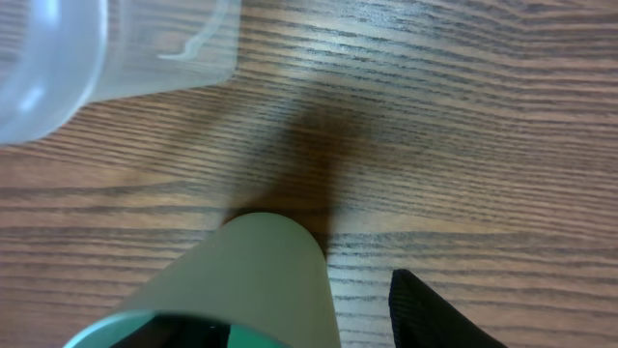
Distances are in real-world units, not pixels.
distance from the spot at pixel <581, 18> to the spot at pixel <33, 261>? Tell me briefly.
Around 277 millimeters, point to point.

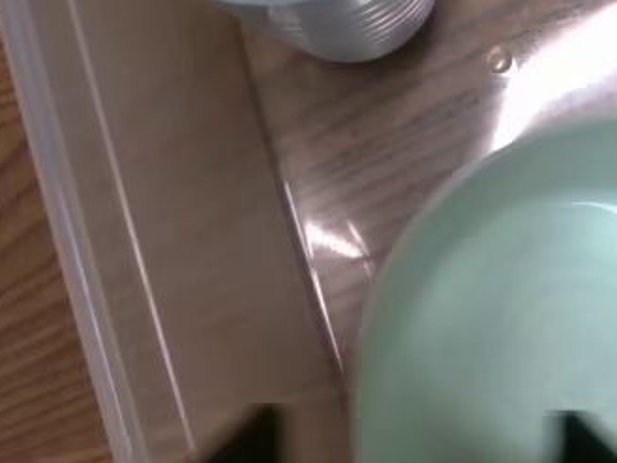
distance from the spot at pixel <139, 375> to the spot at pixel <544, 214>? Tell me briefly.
Around 109 millimeters, point to point.

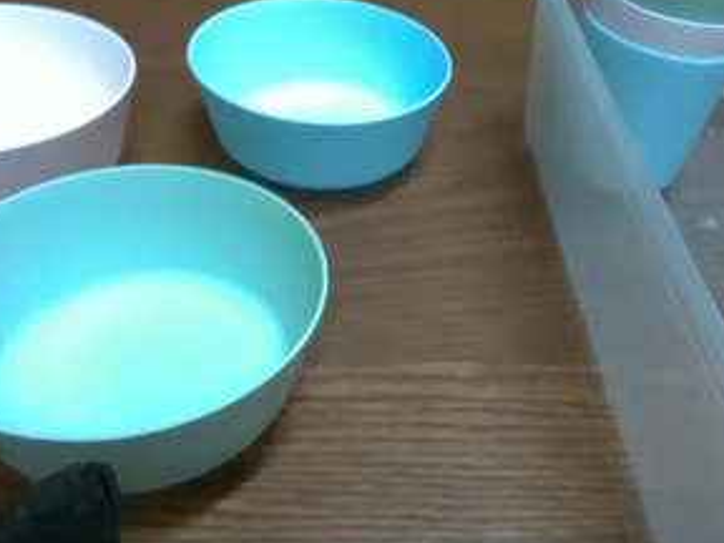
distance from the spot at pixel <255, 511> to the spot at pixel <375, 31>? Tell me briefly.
Around 260 millimeters, point to point.

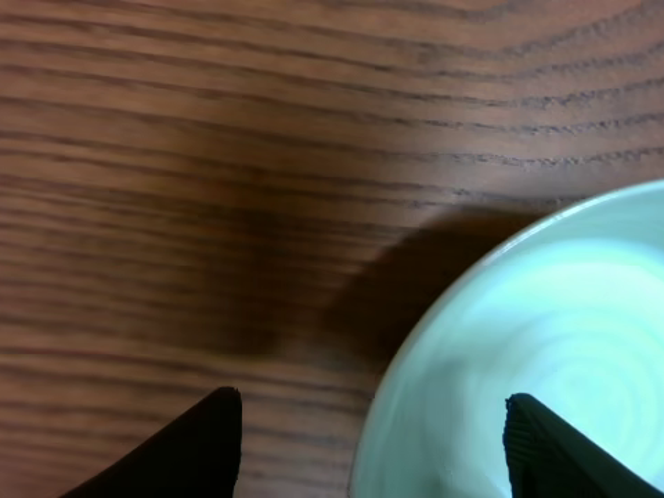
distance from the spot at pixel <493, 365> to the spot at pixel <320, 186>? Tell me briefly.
Around 65 millimeters, point to point.

